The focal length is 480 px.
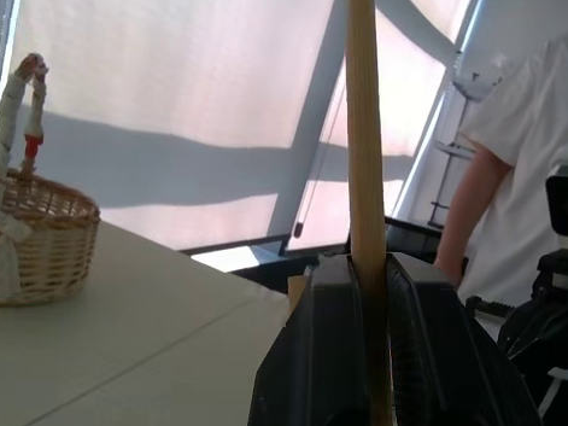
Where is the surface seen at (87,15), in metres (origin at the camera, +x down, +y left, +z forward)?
(-0.393, 0.389, 0.987)

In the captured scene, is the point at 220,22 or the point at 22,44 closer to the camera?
the point at 22,44

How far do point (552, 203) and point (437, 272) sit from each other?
0.597 feet

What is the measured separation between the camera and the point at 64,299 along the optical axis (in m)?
0.538

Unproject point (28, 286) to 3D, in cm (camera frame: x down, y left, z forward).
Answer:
(7.4, 25.5, 49.1)

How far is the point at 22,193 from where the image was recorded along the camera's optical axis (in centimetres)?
62.0

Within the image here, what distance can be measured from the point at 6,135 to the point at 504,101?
0.911 m

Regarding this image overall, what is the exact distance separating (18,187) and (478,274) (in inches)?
32.08

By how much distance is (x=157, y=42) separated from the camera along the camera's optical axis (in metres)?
1.155

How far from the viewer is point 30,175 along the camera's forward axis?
0.622 meters

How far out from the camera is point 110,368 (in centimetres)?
43.9

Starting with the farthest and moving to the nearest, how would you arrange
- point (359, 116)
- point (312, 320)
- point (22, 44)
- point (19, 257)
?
1. point (22, 44)
2. point (19, 257)
3. point (359, 116)
4. point (312, 320)

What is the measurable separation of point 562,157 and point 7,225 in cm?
46.3

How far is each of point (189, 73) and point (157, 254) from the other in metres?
0.659

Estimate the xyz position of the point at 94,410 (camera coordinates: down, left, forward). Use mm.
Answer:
(157, 150, 381)

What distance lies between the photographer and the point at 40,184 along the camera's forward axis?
0.627 m

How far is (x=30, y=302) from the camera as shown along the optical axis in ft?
1.631

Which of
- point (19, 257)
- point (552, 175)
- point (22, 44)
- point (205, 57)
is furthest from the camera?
point (205, 57)

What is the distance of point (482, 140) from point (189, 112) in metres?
0.764

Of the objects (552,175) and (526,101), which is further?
(526,101)

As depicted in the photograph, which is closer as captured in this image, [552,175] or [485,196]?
[552,175]

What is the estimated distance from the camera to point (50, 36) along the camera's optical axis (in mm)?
940

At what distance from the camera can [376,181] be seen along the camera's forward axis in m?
0.094
